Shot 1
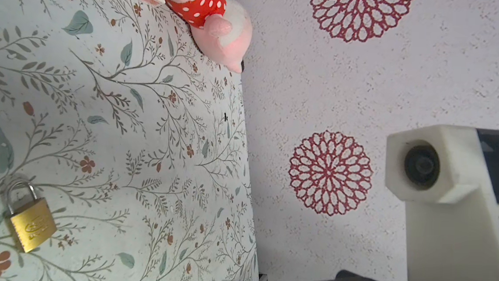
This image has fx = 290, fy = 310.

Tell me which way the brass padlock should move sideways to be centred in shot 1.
Right

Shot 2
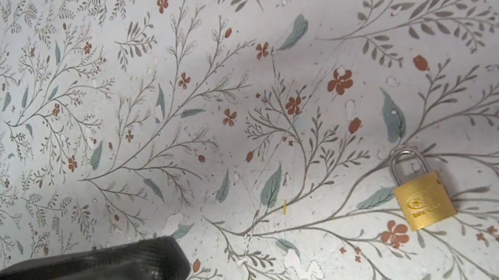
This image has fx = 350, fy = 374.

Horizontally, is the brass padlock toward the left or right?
Right

